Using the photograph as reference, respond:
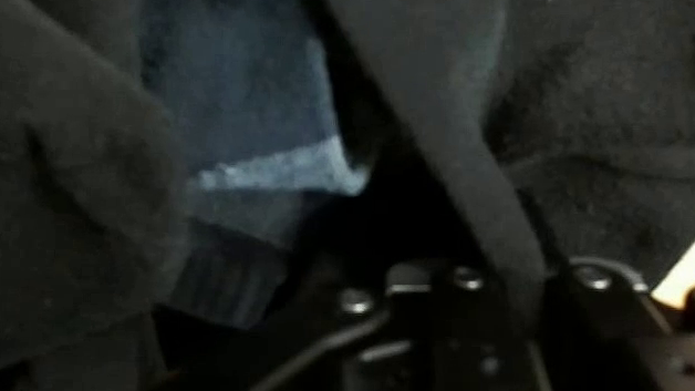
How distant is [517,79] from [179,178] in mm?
58

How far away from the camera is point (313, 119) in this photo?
0.414 ft

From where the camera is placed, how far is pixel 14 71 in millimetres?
104

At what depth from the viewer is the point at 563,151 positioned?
0.14 meters

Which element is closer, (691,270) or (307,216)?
(307,216)

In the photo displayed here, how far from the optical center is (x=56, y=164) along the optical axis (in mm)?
111

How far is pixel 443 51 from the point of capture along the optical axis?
12.6 centimetres

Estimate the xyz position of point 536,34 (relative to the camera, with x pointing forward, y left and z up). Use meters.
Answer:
(0.132, -0.031, 0.026)

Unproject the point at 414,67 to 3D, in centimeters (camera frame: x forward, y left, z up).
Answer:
(12.4, -1.0, 2.0)

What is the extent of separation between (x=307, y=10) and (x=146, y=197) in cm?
3.7

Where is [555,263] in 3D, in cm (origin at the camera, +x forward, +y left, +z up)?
(14.0, -3.6, -1.2)

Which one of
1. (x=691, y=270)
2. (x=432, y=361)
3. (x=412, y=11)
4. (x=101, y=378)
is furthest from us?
(x=691, y=270)

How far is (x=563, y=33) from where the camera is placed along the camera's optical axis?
0.13 meters

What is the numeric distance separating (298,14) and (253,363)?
52 mm

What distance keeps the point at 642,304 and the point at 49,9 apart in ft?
0.31

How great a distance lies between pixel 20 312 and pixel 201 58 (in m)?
0.05

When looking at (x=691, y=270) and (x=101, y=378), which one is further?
(x=691, y=270)

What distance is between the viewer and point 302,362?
10.8cm

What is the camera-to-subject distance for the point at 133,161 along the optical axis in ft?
0.37

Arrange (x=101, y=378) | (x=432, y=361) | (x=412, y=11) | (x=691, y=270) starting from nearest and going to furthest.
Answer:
(x=432, y=361), (x=412, y=11), (x=101, y=378), (x=691, y=270)

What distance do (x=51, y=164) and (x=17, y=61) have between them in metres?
0.01

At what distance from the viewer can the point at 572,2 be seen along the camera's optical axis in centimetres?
13.1

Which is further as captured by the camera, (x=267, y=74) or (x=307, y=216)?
(x=307, y=216)
